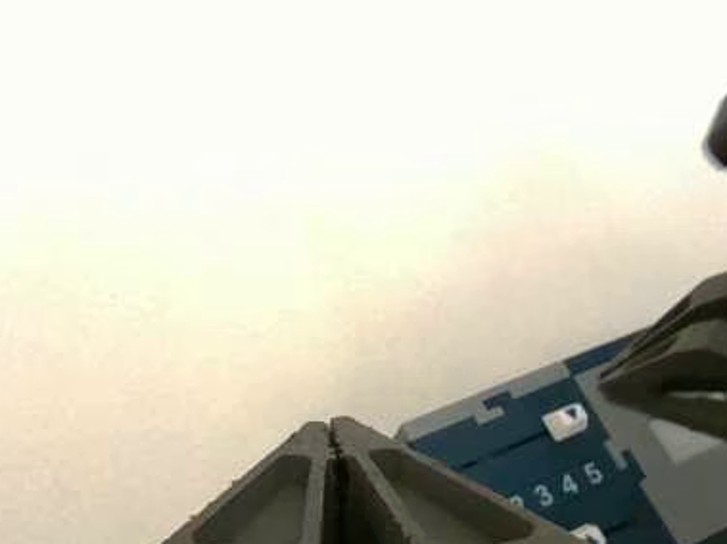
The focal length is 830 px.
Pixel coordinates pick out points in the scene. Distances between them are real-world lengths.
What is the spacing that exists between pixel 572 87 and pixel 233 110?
270mm

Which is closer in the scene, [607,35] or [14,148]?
[14,148]

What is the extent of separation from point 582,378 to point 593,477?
5.4 centimetres

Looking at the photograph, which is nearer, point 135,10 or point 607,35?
point 135,10

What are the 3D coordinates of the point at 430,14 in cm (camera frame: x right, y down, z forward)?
(5.3, -21.1, 70.0)

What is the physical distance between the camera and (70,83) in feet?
1.962

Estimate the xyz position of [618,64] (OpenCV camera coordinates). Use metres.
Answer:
(0.204, -0.168, 0.706)

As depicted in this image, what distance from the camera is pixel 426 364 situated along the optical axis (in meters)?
0.532

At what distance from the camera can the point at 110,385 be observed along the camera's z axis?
484 millimetres

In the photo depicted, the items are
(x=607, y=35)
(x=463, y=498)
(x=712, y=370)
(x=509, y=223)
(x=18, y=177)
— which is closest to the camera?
(x=463, y=498)

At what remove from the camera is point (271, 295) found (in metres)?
0.536

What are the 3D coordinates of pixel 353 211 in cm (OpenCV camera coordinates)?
(-0.8, -4.2, 58.3)

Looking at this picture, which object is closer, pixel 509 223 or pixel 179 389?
pixel 179 389

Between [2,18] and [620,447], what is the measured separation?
0.531 metres

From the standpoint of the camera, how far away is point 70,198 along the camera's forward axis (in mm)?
548

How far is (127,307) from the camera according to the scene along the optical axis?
0.513 m

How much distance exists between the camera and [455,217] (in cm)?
59.6

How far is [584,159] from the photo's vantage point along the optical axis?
2.116 feet

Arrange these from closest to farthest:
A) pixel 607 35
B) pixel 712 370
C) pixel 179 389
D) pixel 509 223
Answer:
pixel 712 370, pixel 179 389, pixel 509 223, pixel 607 35

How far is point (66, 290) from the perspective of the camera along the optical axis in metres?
0.512

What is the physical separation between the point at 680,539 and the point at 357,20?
0.458m

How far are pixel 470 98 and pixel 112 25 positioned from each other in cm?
28.3

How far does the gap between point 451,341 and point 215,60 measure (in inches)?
11.12
